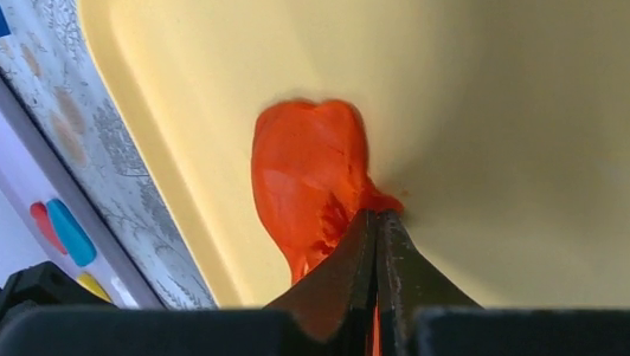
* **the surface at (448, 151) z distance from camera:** 12.3 centimetres
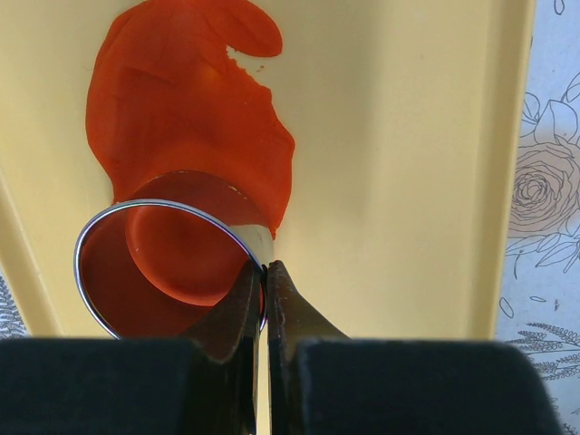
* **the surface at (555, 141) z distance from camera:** 15.7 centimetres
